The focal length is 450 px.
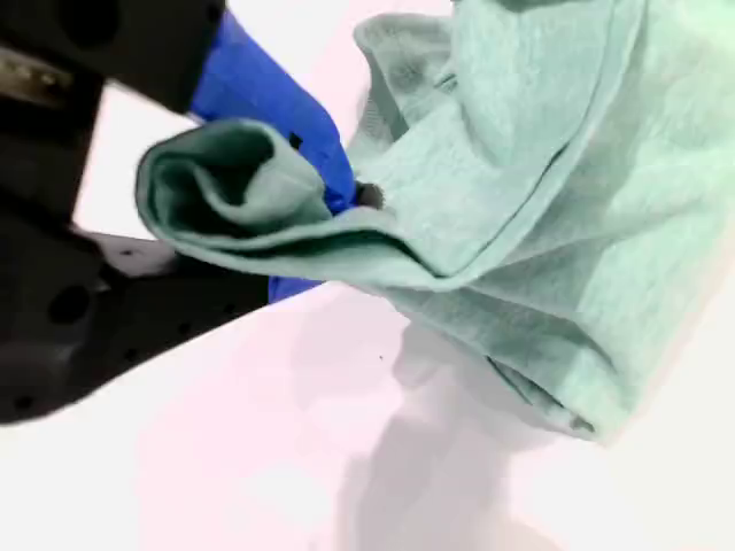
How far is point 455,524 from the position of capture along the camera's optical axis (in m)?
0.129

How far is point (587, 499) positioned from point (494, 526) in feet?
0.086

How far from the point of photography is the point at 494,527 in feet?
0.403

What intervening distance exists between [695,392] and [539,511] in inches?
1.91

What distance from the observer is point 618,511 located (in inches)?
4.24

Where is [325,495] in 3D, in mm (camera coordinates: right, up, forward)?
(-16, -74, 157)

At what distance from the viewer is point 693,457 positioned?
0.331ft

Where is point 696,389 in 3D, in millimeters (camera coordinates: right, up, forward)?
(74, -25, 102)

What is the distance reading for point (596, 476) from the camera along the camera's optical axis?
11.2 cm

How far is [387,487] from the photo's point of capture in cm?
14.3

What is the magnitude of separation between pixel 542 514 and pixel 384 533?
51mm

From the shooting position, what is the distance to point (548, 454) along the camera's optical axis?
0.391ft

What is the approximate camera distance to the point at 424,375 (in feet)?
0.475

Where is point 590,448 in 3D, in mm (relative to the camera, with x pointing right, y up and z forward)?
(56, -42, 114)

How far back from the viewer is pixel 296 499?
0.537 feet
